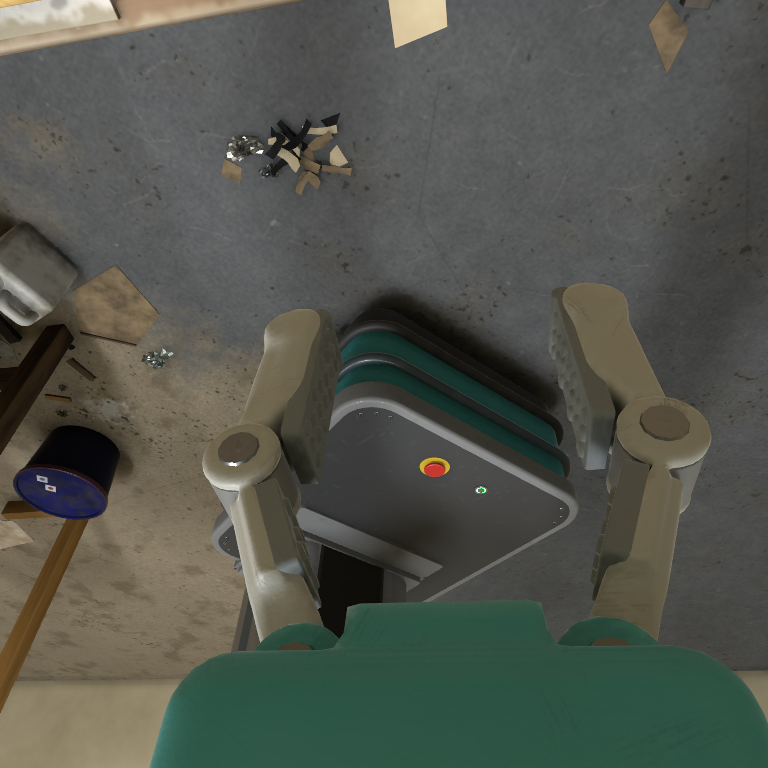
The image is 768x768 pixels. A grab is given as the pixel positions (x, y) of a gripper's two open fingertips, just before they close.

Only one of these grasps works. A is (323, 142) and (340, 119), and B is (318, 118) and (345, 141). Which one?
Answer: B

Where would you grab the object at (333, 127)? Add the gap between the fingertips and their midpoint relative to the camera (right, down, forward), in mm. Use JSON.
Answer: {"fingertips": [[320, 120], [343, 141]], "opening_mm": 43, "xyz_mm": [-74, -360, 856]}

